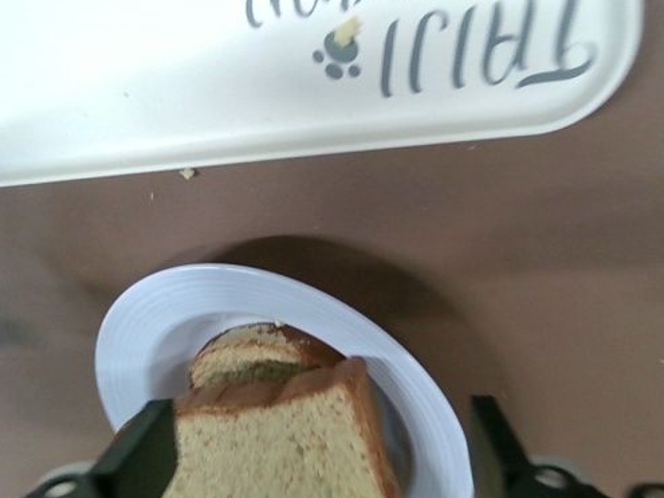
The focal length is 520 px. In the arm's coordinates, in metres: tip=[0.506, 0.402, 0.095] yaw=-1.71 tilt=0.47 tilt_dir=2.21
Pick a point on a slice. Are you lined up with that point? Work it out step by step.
Slice: pixel (258, 351)
Going straight down, the gripper lands at: (402, 262)
Gap right in the image ≈ -0.068 m
Gap up in the image ≈ -0.051 m
Image right, in the arm's axes = (cos(yaw), sin(yaw)) = (cos(-1.71), sin(-1.71)) = (-0.139, -0.990)
Image up, in the arm's axes = (-sin(yaw), cos(yaw)) = (0.990, -0.139)
Move = gap right × image right + gap up × image up = -0.068 × (-0.139, -0.990) + (-0.051) × (0.990, -0.139) = (-0.041, 0.074) m
New position = tip + move = (0.506, 0.402) + (-0.041, 0.074) = (0.465, 0.476) m
Distance to move = √((-0.041)² + 0.074²) = 0.085 m
Lined up (within 0.02 m)? 0.085 ≥ 0.02, so no
